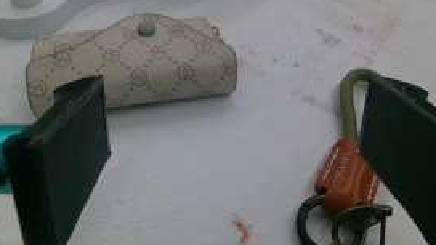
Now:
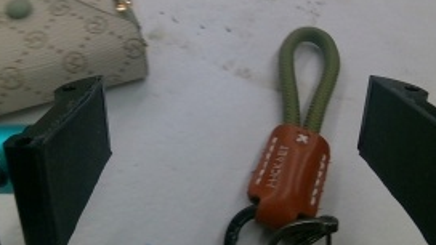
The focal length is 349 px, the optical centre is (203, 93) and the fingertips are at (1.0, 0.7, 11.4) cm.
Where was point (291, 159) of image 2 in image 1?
[352, 163]
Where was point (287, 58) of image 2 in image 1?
[347, 91]
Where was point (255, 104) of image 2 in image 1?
[319, 124]
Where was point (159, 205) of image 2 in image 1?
[243, 188]
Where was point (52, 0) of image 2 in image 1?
[170, 25]
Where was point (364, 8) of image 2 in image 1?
[412, 60]
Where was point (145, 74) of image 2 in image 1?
[232, 90]
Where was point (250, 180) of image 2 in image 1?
[317, 176]
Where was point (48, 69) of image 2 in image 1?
[165, 75]
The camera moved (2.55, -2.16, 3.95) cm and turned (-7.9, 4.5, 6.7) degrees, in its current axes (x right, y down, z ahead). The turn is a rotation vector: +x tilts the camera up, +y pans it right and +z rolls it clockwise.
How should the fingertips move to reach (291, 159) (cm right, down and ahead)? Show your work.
Same point in image 1: (352, 163)
Lens distortion: small
Corrected for the turn = (352, 163) rotated by (7.9, -4.5, -6.7) degrees = (323, 97)
Parallax in y = 97 - 159 = -62 px
Pixels from centre = 97 - 93 = 4 px
Depth = (focal length · move down - pixels from centre · move ahead) / parallax = (349 · (-2.16) - 4 · 3.95) / (-62) = (-753.84 - 15.8) / (-62) = -769.64 / (-62) = 12.4 cm
Right of the camera = (x - centre x) · depth / focal length = (291 - 203) · 12.4 / 349 = 3.1 cm
Down from the camera = (y - centre y) · depth / focal length = (159 - 93) · 12.4 / 349 = 2.3 cm
From the fingertips = (right, down, depth) - fingertips = (3.1, 2.3, 12.4) - (1.0, 0.7, 11.4) = (2.1, 1.6, 1.0) cm
Would the fingertips close on that exact spot? no
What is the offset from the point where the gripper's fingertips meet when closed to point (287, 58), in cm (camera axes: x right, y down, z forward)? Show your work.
Same point in image 1: (347, 91)
Lens distortion: small
Corrected for the turn = (347, 91) rotated by (7.9, -4.5, -6.7) degrees = (314, 28)
Parallax in y = 28 - 58 = -30 px
Pixels from centre = 28 - 93 = -65 px
Depth = (focal length · move down - pixels from centre · move ahead) / parallax = (349 · (-2.16) - (-65) · 3.95) / (-30) = (-753.84 - (-256.75)) / (-30) = -497.09 / (-30) = 16.6 cm
Right of the camera = (x - centre x) · depth / focal length = (287 - 203) · 16.6 / 349 = 4.0 cm
Down from the camera = (y - centre y) · depth / focal length = (58 - 93) · 16.6 / 349 = -1.7 cm
From the fingertips = (right, down, depth) - fingertips = (4.0, -1.7, 16.6) - (1.0, 0.7, 11.4) = (3.0, -2.4, 5.2) cm
Would the fingertips close on that exact spot? no
